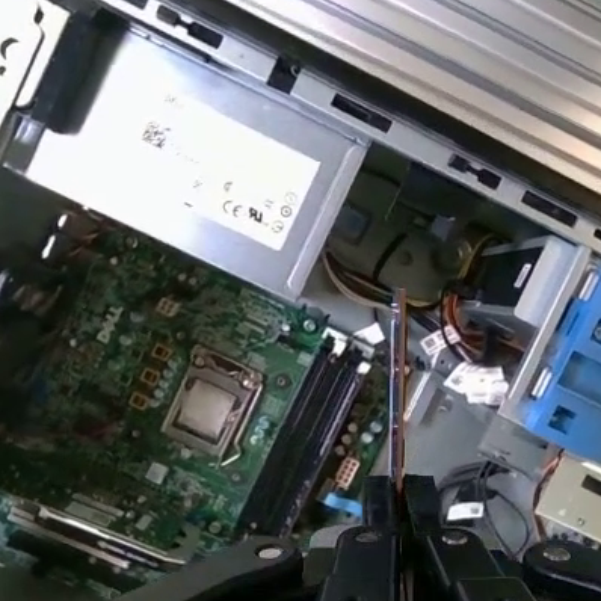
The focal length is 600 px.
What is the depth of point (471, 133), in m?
0.253
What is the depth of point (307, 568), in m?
0.113
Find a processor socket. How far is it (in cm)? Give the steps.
Location: (215, 402)
Endpoints: (197, 448), (232, 361)
Apparent span = √((232 - 197)² + (448 - 361)²) = 94 px
Physical span ≈ 6.5 cm
Distance = focal length · physical span / apparent span = 600 · 6.5 / 94 = 41.5 cm
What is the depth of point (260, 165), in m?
0.262
